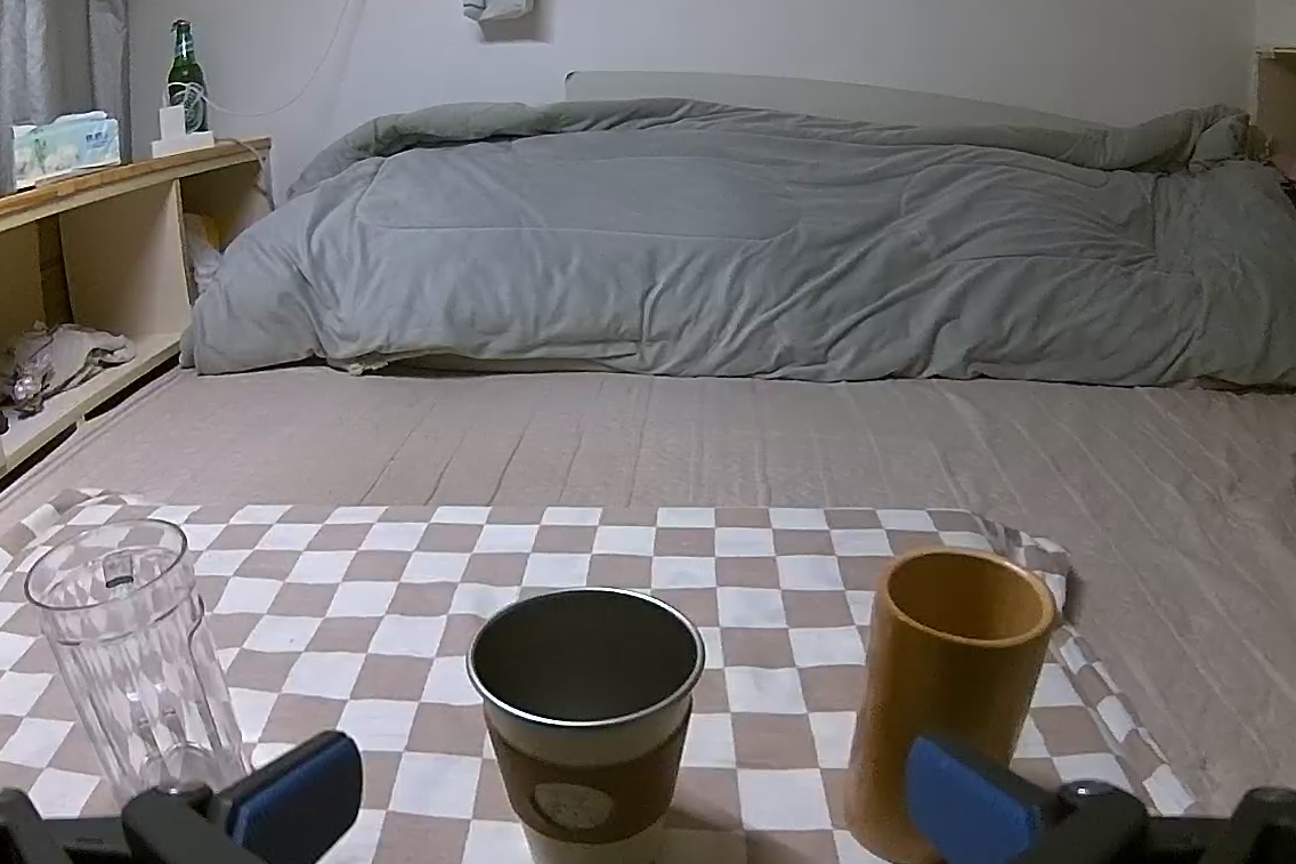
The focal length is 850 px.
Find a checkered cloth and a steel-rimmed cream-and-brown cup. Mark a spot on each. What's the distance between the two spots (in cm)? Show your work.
Checkered cloth: at (341, 619), depth: about 49.2 cm
Steel-rimmed cream-and-brown cup: at (582, 680), depth: about 33.3 cm
Gap across the image: about 15.9 cm
Depth gap = 49.2 - 33.3 = 15.9 cm
Distance = sqrt(gap across the image^2 + depth gap^2) = sqrt(15.9^2 + 15.9^2) = 22.5 cm
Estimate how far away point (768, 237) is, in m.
1.146
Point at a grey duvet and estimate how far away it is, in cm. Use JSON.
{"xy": [653, 237], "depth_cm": 113.4}
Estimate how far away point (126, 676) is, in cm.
29.2
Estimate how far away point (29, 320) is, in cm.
105.7
